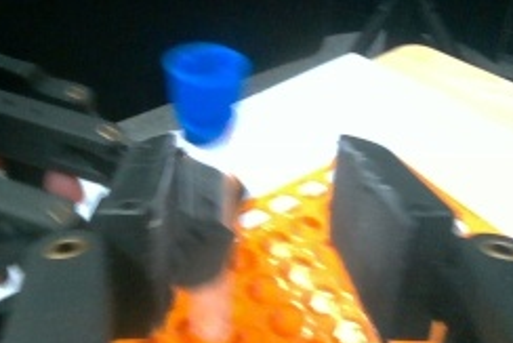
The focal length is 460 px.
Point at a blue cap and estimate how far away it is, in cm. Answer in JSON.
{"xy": [204, 68], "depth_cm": 9.7}
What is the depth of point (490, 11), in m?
1.292
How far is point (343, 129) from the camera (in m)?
0.420
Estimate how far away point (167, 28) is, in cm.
111.0
